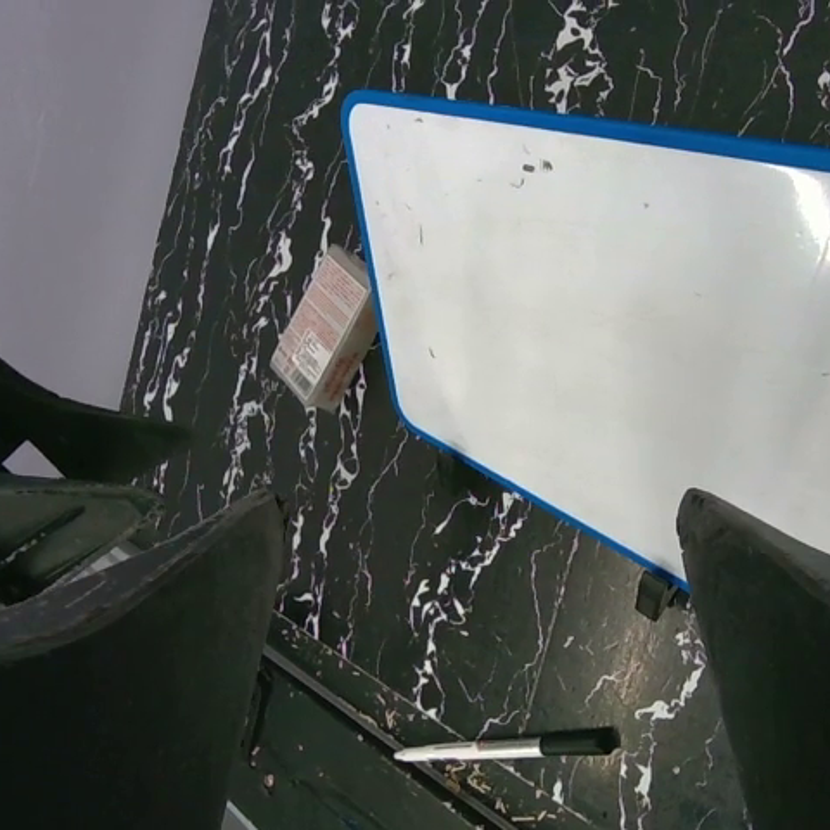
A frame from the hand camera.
If grasping right here misses the black grip, should the retry be further to the left or right in the camera view?
Answer:
right
Should a hand pushing the black grip toward the gripper rest on its left side, camera's view?
Answer:
no
